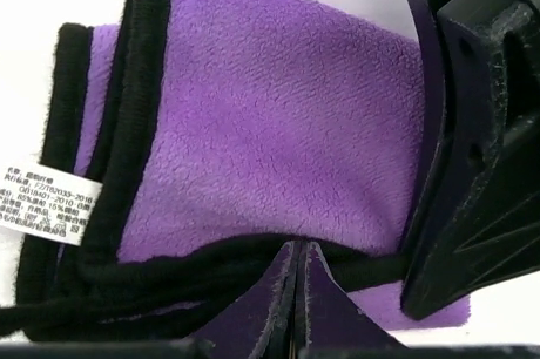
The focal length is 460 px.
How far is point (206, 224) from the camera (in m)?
0.140
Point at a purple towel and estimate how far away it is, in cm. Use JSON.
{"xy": [248, 108], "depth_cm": 14.5}
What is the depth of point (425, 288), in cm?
16.4
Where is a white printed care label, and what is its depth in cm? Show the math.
Location: (40, 201)
Edge pixels: (34, 235), (54, 169)
Size in the image = sqrt((54 - 34)^2 + (235 - 169)^2) = 69 px
Real size: about 2.0 cm
Depth = focal length * real size / size in the image = 460 * 2.0 / 69 = 13.3 cm
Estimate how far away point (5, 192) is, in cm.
13.5
